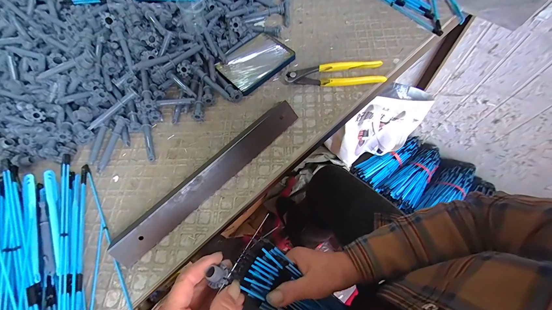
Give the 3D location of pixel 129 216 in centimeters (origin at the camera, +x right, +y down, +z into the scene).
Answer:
(-21.1, 8.9, 34.5)

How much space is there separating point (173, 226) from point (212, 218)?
2.21 inches

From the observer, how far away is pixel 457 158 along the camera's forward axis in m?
0.920

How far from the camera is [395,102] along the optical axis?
2.277 feet

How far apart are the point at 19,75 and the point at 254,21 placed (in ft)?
1.436

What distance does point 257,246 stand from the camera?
25.5 cm

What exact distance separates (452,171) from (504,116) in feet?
0.878

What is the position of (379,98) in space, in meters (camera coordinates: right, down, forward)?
(0.301, -0.164, 0.696)

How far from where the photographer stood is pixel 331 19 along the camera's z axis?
48.9 cm

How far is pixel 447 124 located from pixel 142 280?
3.274ft

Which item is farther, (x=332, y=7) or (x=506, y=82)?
(x=506, y=82)

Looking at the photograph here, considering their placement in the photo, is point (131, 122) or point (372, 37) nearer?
point (131, 122)

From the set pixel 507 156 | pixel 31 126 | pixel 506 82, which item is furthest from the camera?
pixel 507 156

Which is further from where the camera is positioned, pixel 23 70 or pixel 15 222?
pixel 23 70

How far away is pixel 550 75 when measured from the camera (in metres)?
0.555

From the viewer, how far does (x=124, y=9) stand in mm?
430

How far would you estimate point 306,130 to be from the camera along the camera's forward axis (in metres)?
0.380

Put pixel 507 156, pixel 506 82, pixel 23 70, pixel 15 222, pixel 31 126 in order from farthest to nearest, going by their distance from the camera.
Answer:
pixel 507 156 > pixel 506 82 > pixel 23 70 > pixel 31 126 > pixel 15 222

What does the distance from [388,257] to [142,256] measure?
1.043ft

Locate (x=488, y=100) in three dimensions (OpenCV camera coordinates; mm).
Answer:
(620, -160, 699)

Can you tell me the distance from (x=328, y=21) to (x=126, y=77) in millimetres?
398

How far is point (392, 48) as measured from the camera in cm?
43.3

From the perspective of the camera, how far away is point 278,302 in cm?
26.1
